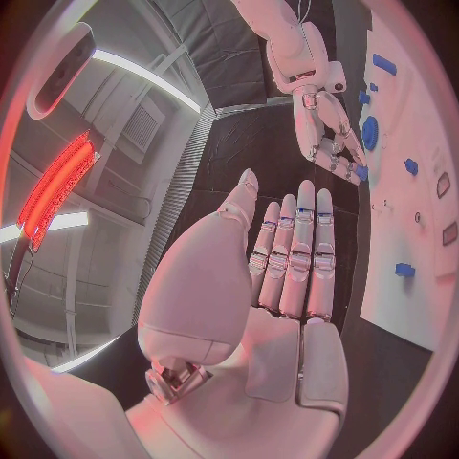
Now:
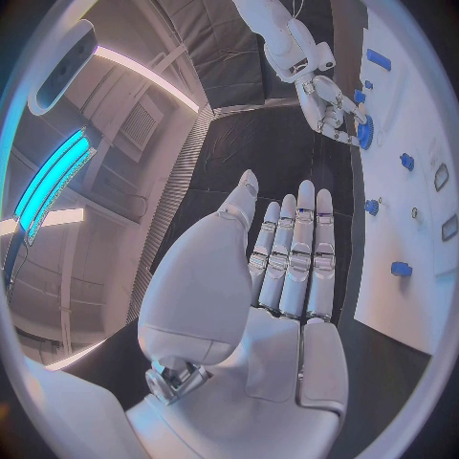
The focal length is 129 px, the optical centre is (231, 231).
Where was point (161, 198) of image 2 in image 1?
[164, 199]
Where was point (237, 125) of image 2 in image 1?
[239, 125]
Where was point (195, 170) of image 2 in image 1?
[198, 171]
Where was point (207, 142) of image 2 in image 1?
[210, 142]
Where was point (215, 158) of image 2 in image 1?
[218, 158]
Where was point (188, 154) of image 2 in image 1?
[191, 154]
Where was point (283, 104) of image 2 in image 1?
[285, 102]
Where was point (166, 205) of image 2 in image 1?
[170, 206]
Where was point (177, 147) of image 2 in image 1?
[179, 148]
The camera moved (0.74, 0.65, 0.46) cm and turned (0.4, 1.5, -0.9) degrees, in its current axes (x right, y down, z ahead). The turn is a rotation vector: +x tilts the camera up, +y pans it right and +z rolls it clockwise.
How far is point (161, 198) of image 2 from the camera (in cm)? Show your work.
In image 1: (164, 199)
Lens distortion: too large to triangulate
Estimated depth: about 141.4 cm
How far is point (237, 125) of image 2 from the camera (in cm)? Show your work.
In image 1: (239, 125)
Lens distortion: too large to triangulate
Estimated depth: about 107.7 cm
